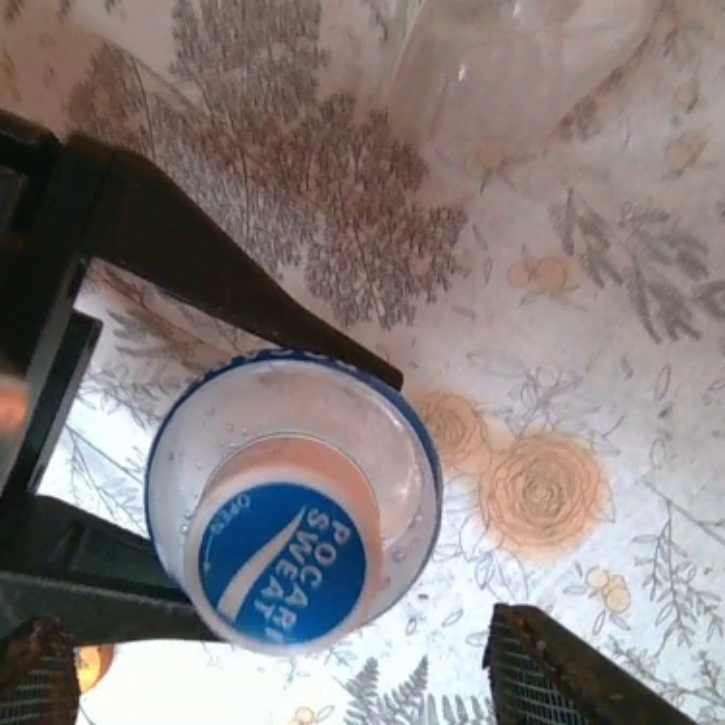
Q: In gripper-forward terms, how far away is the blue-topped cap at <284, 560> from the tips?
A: 1.4 cm
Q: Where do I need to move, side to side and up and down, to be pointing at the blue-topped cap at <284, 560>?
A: right: 0.0 cm and up: 0.3 cm
